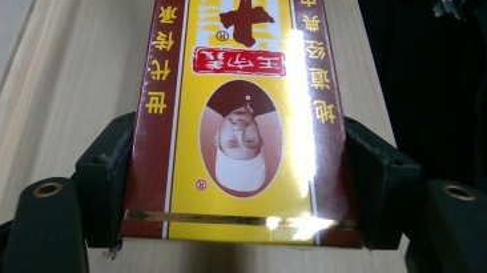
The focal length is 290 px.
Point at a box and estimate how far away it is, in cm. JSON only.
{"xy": [240, 172], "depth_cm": 7.3}
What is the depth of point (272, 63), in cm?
8.4
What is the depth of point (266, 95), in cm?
8.1
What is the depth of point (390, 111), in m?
0.28
